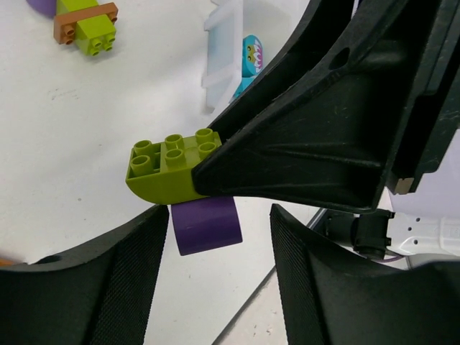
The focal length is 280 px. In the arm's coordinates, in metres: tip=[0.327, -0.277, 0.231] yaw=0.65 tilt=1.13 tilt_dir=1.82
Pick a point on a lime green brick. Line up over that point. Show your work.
Lime green brick: at (95, 32)
Where the gripper would land: (217, 207)
Error right in the picture ≈ -0.033 m
Error up in the picture ≈ 0.165 m
Picture right, in the arm's axes = (cos(yaw), sin(yaw)) = (cos(0.65), sin(0.65)) = (0.796, 0.605)
Picture up, in the arm's axes = (-sin(yaw), cos(yaw)) = (-0.605, 0.796)
Move = error right × picture right + error up × picture up = -0.033 × (0.796, 0.605) + 0.165 × (-0.605, 0.796) = (-0.126, 0.111) m
Target = tip + move = (0.327, -0.277) + (-0.126, 0.111) = (0.201, -0.166) m
Length of the move = √((-0.126)² + 0.111²) = 0.168 m
Lined up to begin with (within 0.02 m)? 0.168 ≥ 0.02, so no
